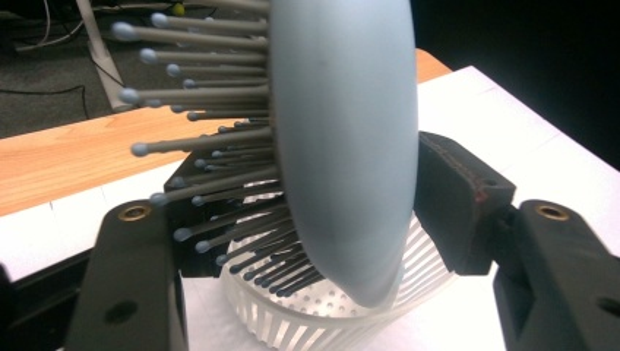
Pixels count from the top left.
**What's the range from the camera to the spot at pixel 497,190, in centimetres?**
8.0 cm.

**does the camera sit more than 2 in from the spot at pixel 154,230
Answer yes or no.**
Yes.

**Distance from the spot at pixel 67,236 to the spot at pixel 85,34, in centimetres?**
163.5 cm.

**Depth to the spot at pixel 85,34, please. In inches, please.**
56.1 in.

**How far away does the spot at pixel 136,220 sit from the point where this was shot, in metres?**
0.074 m.

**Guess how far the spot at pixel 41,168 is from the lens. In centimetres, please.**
25.8 cm.

